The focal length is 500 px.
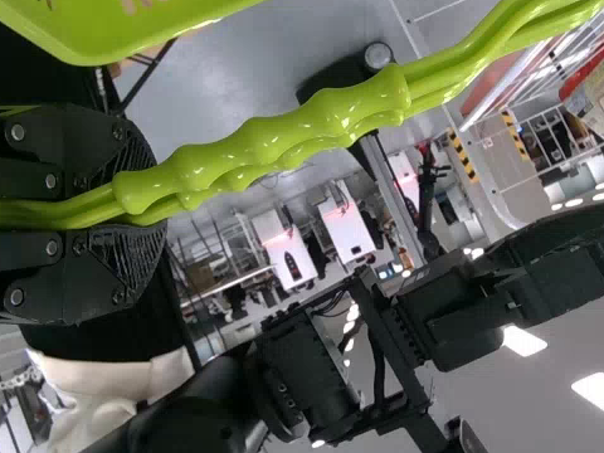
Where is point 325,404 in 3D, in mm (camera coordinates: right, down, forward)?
(17, 124, 346)

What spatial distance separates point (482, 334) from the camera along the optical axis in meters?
0.287

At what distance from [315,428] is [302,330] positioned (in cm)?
7.0

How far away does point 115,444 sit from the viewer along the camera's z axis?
332mm

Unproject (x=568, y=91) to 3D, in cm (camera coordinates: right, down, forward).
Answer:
(35.6, -18.1, 63.2)

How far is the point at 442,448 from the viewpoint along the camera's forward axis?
1.066 ft

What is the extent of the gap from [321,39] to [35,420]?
20.818 feet

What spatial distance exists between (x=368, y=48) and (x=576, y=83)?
7.104 feet

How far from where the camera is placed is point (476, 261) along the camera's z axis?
31.1 centimetres

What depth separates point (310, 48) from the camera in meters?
2.471

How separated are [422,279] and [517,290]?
0.068 meters

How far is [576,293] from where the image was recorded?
240 millimetres

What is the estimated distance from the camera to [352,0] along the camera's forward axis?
220.8 centimetres

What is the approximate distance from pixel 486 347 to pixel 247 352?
17.4 centimetres

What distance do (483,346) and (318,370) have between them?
0.115 m

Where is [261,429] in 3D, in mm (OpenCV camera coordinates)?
(-28, 140, 346)

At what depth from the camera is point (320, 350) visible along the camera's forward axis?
347 mm

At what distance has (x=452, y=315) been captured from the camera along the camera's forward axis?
286 millimetres
